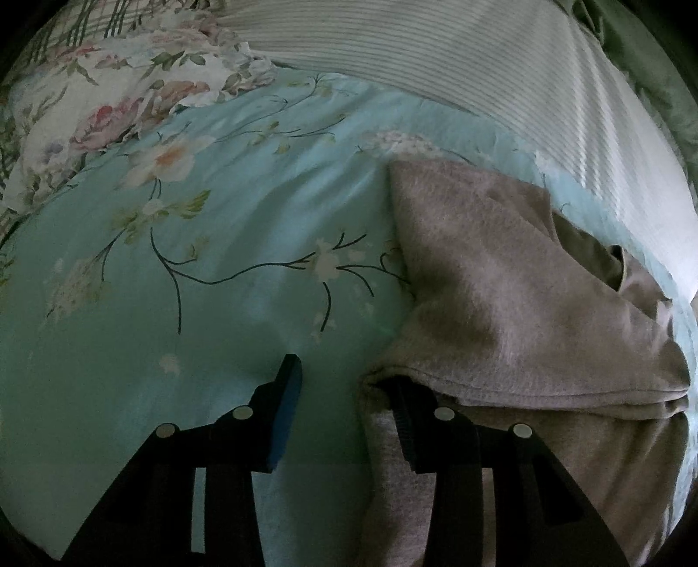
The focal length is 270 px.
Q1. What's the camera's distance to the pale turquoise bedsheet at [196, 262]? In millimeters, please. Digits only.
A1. 151

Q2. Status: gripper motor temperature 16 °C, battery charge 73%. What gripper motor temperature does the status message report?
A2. The reported gripper motor temperature is 16 °C.

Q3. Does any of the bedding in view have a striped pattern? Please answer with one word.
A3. Yes

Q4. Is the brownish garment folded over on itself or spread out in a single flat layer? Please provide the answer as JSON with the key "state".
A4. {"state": "folded"}

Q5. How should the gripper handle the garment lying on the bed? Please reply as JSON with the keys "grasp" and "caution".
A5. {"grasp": "pinch the fabric gently at an edge", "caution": "avoid catching the bedding underneath"}

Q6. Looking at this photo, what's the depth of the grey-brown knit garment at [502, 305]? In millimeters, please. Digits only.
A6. 122

